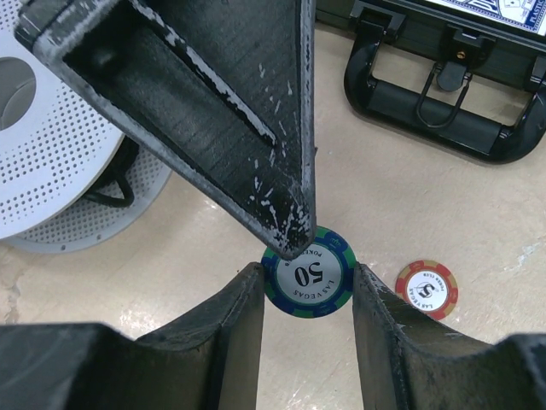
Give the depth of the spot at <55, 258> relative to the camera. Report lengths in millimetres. 305 millimetres
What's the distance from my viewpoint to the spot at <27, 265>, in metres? 0.309 metres
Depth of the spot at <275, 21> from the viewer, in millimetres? 98 millimetres
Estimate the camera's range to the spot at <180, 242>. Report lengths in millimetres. 283 millimetres
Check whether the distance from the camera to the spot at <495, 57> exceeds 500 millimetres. no
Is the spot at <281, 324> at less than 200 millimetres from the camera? no
